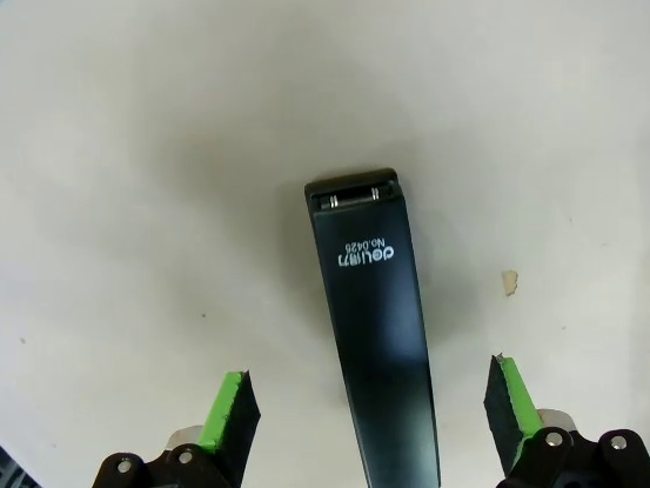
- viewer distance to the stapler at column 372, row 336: 12 cm
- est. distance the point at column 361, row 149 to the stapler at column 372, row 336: 6 cm
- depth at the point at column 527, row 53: 13 cm
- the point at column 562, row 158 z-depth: 14 cm
